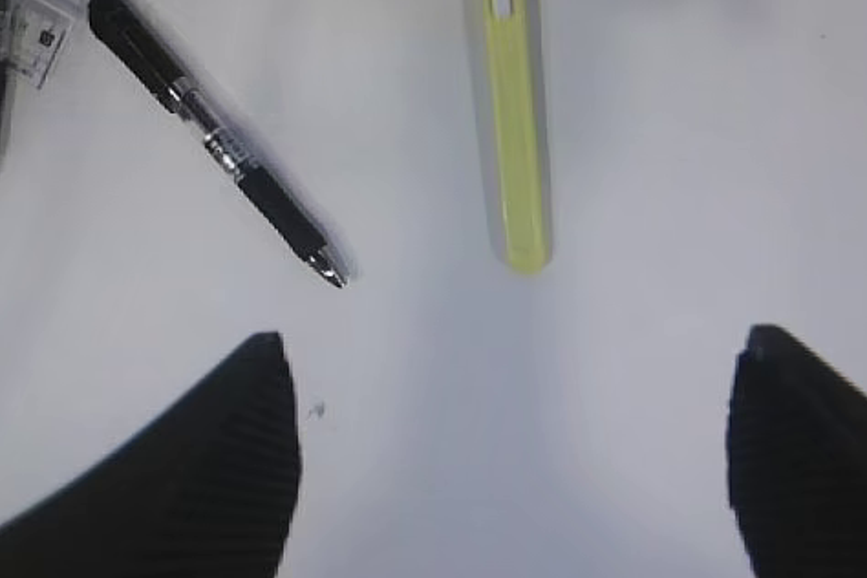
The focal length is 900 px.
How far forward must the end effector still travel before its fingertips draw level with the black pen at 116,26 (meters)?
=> 0.228 m.
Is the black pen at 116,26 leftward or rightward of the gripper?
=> The answer is left.
